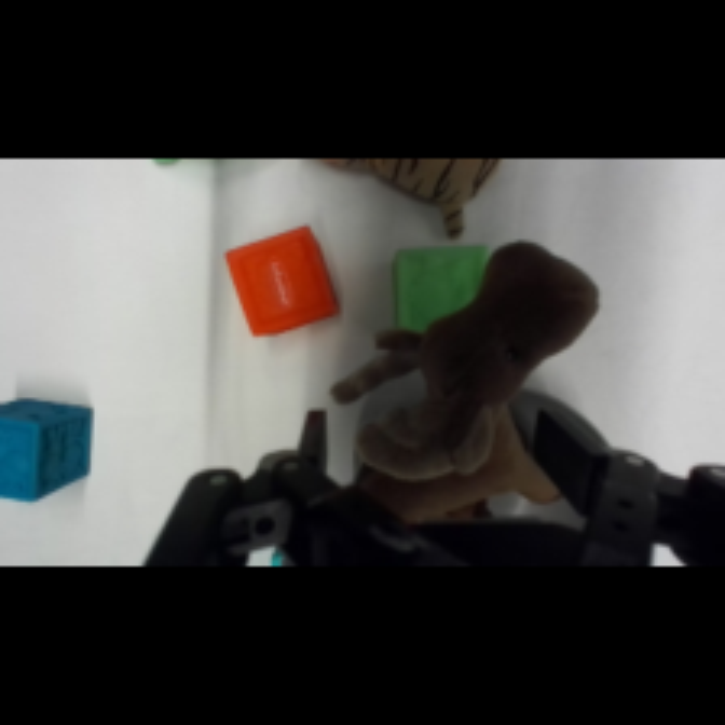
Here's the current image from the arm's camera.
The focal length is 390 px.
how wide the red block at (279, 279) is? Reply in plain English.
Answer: The estimated width of the red block at (279, 279) is 5.6 cm.
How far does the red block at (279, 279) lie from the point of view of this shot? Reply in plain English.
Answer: By my estimate, the red block at (279, 279) is 24.1 cm from the camera.
